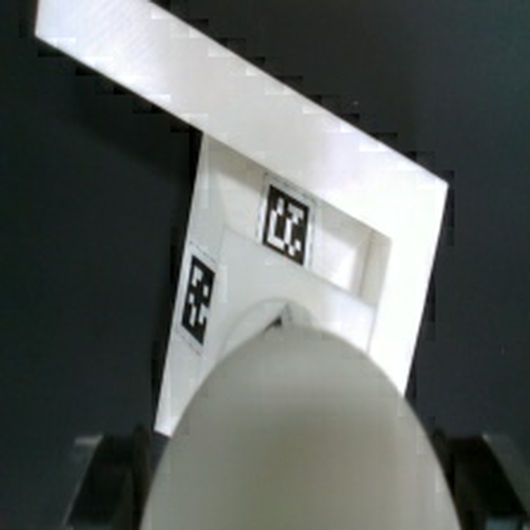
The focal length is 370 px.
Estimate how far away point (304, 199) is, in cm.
17.6
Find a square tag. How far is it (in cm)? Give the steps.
Location: (285, 214)
Edge pixels: (262, 218), (313, 224)
Size in the image = √((313 - 262)² + (224 - 218)²) = 51 px
Physical size ≈ 2.5 cm
Distance = focal length × physical size / size in the image = 370 × 2.5 / 51 = 18.1 cm
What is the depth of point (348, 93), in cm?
18.7
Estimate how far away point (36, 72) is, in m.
0.17
